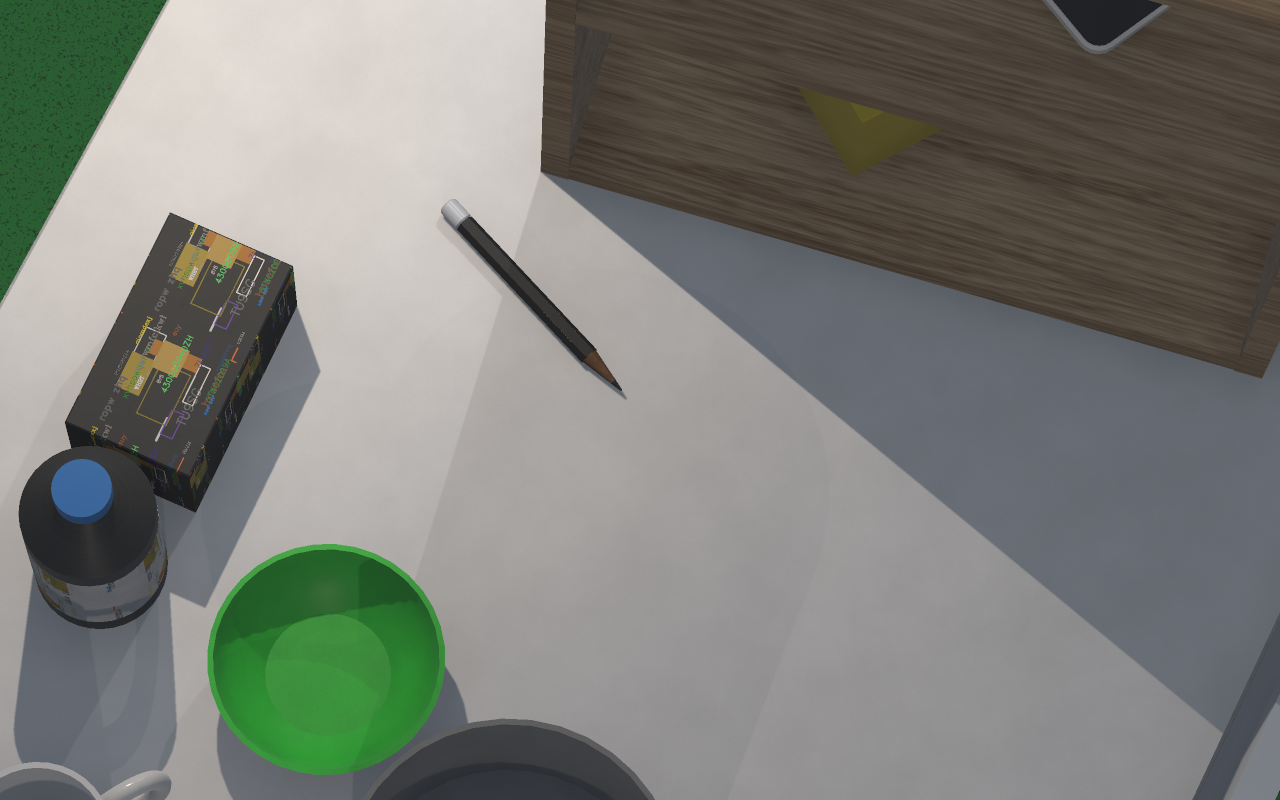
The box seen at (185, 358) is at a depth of 9 ft.
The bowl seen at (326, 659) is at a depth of 9 ft.
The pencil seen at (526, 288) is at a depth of 9 ft.
